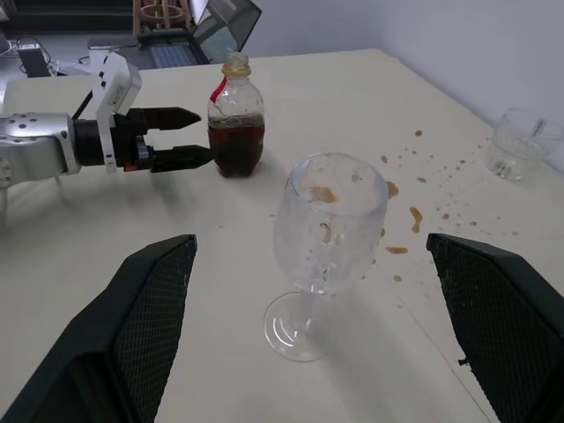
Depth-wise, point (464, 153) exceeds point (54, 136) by 237 millimetres.
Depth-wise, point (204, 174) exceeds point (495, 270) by 378 millimetres.
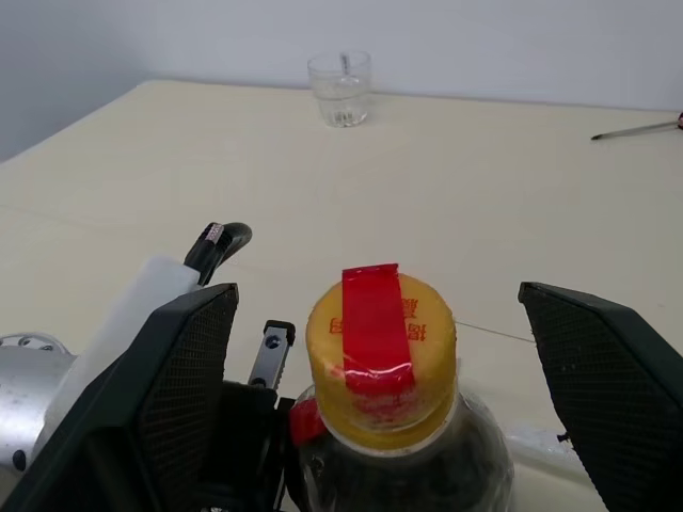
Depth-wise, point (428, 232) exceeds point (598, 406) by 321 millimetres.
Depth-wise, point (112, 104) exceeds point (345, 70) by 189 millimetres.
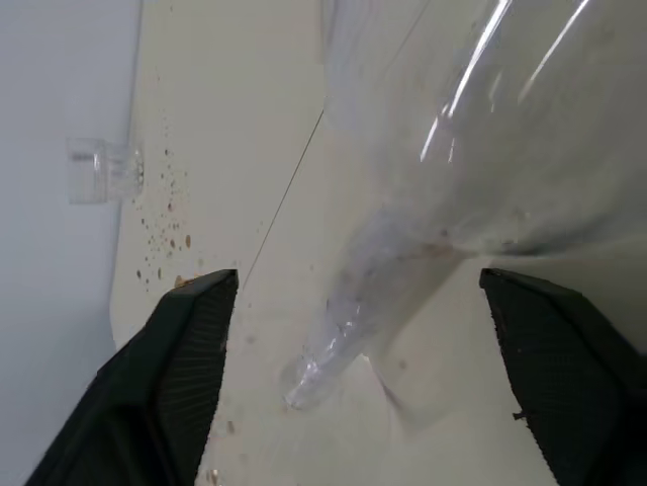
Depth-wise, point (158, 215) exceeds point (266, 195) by 199 millimetres.
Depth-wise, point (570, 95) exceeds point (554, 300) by 23 millimetres.
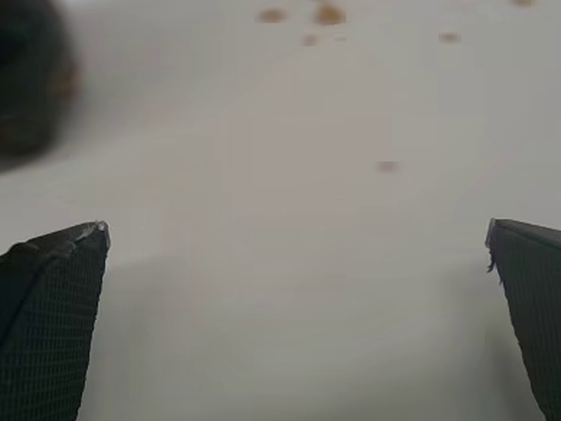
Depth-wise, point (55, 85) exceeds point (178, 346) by 32 millimetres.
